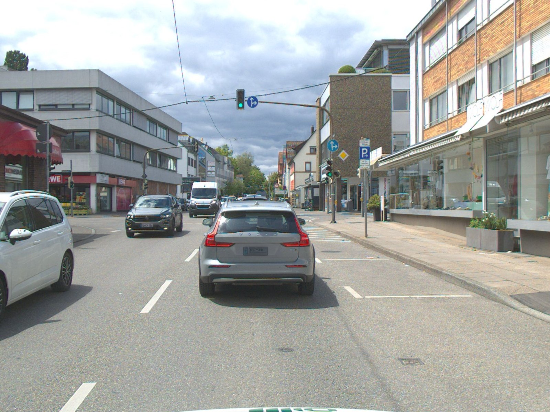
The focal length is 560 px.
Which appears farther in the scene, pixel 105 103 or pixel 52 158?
pixel 105 103

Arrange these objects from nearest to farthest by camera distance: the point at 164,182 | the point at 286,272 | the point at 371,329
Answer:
the point at 371,329 → the point at 286,272 → the point at 164,182

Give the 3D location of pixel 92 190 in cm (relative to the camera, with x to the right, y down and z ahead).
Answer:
(-1646, -139, 4984)

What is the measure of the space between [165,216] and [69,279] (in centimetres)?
1169

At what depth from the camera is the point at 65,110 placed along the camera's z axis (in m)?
50.0

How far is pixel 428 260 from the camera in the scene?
1239 centimetres

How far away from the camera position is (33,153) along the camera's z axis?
17.7m

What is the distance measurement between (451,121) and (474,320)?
762 inches

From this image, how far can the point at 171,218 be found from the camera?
21191 millimetres

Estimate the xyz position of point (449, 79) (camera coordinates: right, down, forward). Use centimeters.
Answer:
(785, -545, 2516)

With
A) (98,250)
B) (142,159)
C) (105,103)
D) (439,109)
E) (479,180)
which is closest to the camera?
(98,250)

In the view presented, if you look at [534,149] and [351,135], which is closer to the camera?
[534,149]

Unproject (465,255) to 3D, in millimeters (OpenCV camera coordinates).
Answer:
(4462, 1102, 13126)

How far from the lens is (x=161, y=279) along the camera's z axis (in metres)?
10.6

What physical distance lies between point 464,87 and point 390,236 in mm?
8847

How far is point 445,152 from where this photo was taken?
62.7 ft

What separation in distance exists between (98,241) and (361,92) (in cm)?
3120

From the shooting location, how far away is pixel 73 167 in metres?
49.1

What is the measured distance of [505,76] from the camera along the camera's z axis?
2140 centimetres

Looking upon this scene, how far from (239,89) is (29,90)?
29.8m

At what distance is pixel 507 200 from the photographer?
15710 millimetres

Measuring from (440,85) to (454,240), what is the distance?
11594mm

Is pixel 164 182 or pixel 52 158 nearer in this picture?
pixel 52 158
